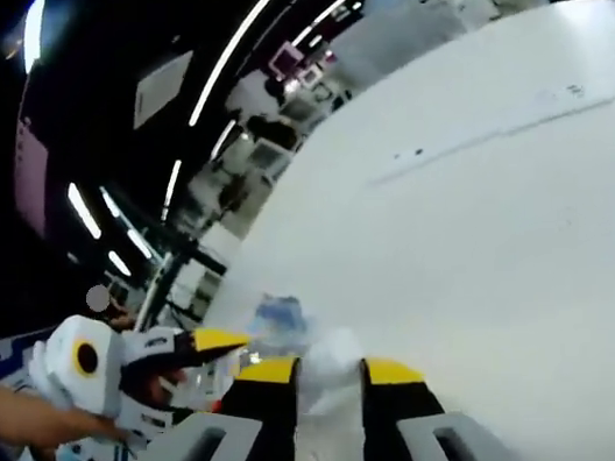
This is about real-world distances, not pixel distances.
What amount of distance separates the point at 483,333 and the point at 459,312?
0.020m

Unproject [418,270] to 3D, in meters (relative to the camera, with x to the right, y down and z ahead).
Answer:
(0.074, 0.026, 0.152)

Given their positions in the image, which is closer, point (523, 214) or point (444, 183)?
point (523, 214)

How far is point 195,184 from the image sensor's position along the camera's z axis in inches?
189.23

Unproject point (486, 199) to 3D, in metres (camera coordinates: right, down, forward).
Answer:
(0.122, -0.024, 0.136)

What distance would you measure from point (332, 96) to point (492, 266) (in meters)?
2.568

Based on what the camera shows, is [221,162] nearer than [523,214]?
No

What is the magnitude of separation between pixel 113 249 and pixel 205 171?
2518 millimetres

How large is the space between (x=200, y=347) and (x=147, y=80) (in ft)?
9.839

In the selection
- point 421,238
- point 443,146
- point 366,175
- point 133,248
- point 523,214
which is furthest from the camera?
point 133,248

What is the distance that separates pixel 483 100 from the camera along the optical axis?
19.6cm

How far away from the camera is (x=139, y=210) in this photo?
575 millimetres

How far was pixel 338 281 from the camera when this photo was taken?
0.216 metres

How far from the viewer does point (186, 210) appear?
15.998 ft

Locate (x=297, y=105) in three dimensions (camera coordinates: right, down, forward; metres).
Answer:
(-0.119, -1.284, 2.298)

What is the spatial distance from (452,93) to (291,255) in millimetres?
323

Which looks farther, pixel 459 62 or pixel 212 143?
pixel 212 143

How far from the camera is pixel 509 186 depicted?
0.407ft

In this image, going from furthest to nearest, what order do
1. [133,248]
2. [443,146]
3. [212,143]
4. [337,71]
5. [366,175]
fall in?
[212,143]
[133,248]
[337,71]
[366,175]
[443,146]

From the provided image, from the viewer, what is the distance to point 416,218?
0.607ft

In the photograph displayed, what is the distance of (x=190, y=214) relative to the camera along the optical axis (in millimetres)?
4913

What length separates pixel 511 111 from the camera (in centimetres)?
15.3

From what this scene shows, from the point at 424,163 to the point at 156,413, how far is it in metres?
0.328
